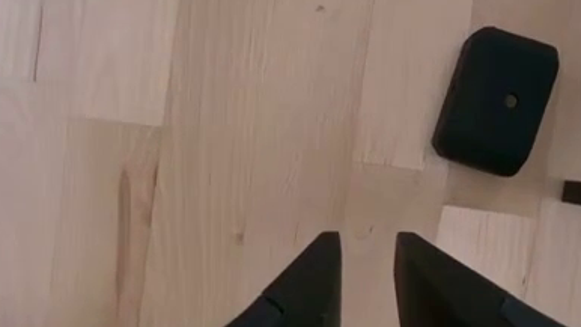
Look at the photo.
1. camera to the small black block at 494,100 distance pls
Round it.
21cm.
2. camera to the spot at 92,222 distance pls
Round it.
25cm.
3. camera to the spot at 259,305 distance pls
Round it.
7cm.
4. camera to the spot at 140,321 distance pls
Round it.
25cm.
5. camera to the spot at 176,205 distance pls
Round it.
25cm.
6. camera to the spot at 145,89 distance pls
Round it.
25cm.
